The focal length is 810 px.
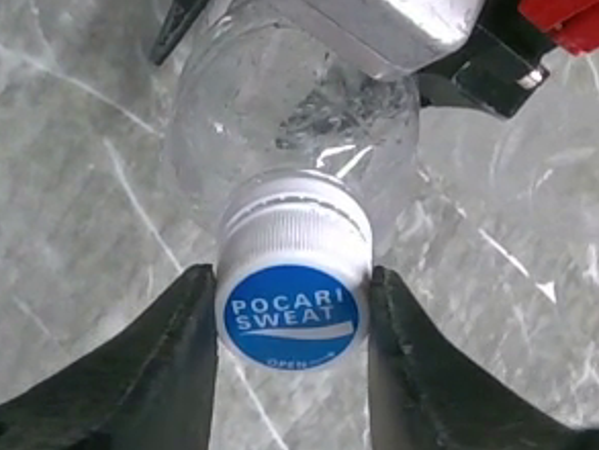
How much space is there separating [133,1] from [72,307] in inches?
6.37

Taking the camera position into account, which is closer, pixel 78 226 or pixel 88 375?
pixel 88 375

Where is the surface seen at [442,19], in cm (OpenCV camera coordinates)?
(2.5, -3.6, 13.8)

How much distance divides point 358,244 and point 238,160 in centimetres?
3.7

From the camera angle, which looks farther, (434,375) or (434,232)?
(434,232)

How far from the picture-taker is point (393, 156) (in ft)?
0.61

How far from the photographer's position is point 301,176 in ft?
0.52

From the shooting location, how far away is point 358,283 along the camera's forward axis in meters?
0.14

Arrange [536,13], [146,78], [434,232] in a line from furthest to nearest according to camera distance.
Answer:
[434,232] > [146,78] > [536,13]

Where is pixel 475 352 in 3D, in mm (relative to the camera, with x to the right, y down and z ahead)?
(121, 88, 555)

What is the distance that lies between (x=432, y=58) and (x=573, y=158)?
0.671ft

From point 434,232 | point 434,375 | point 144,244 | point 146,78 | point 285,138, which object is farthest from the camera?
point 434,232

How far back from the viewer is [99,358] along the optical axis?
10.1 centimetres

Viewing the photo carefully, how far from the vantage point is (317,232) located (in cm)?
14.5

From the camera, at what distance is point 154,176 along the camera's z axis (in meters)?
0.42

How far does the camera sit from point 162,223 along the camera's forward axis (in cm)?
43.0

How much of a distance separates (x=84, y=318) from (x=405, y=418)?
1.228 feet

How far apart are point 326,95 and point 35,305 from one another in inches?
11.49

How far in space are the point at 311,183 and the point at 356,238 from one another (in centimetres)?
1.4

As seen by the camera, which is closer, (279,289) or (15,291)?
(279,289)

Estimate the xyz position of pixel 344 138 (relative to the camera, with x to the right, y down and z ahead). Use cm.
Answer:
(1.0, -1.9, 17.2)

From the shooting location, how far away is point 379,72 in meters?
0.15

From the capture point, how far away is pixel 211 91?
180 millimetres
